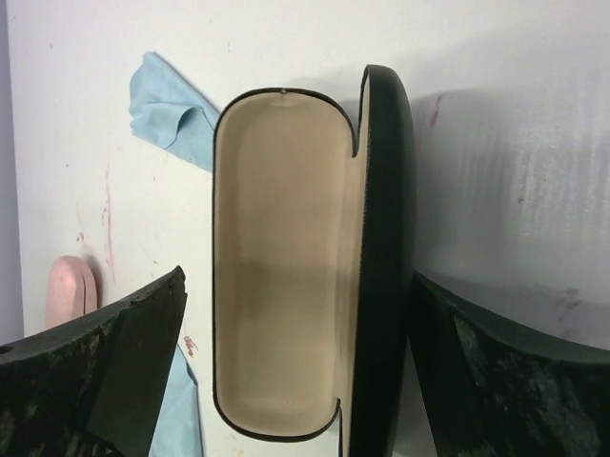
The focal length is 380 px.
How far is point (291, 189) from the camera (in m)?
0.151
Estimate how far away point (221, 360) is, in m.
0.158
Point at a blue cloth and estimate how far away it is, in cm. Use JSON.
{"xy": [172, 114], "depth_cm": 25.3}
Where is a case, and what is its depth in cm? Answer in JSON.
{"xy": [315, 223], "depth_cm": 15.0}
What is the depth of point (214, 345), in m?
0.158
